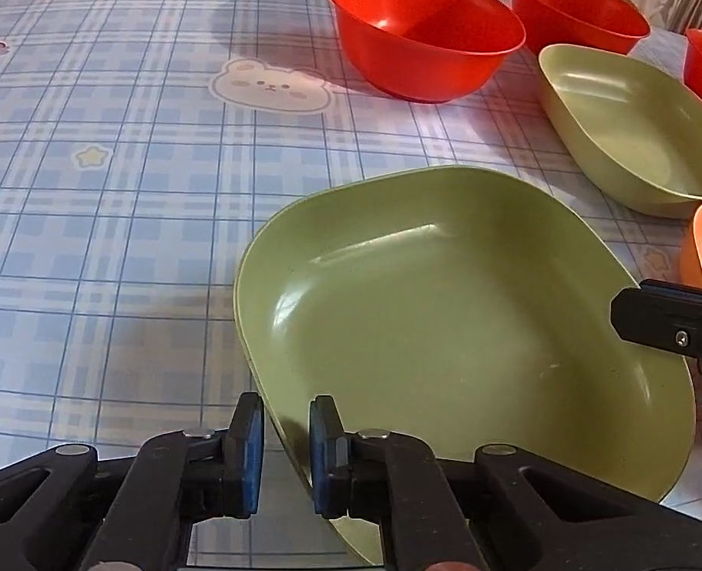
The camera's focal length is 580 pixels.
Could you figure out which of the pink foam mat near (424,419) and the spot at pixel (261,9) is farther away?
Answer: No pink foam mat in view
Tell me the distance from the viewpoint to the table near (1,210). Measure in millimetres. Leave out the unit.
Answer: 229
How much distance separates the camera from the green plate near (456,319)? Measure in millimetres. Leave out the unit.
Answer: 222
